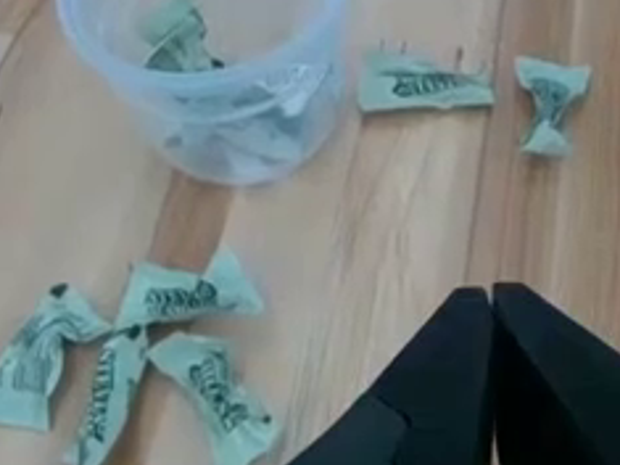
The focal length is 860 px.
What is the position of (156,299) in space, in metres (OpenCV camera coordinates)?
(-0.055, 0.024, 0.327)

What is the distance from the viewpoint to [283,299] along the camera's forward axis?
330 mm

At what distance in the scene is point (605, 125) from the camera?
35.0cm

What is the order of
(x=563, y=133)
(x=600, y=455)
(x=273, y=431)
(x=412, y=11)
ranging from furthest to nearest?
(x=412, y=11) → (x=563, y=133) → (x=273, y=431) → (x=600, y=455)

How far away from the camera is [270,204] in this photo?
35.2 cm

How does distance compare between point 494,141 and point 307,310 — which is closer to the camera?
point 307,310

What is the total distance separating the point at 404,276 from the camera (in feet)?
1.075

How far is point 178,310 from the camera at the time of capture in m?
0.322

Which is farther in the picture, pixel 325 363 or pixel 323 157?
pixel 323 157

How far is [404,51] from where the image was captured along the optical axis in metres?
0.384

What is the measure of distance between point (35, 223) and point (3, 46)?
0.106 meters

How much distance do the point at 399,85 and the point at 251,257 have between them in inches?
3.89

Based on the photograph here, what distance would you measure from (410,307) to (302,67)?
0.097 m

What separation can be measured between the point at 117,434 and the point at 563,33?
0.252m

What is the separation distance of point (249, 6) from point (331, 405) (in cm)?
17.9

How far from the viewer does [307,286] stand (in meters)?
0.331

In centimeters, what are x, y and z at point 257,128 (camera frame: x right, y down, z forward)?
(-1.9, -3.9, 31.9)

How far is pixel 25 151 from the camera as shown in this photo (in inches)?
15.05

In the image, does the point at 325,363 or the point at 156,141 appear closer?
the point at 325,363

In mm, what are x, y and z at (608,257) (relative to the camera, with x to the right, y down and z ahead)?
(115, 10, 319)

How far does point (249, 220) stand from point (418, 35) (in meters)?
0.120

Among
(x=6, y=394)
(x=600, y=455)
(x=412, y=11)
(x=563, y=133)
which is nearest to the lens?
(x=600, y=455)

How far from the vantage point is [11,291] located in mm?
347
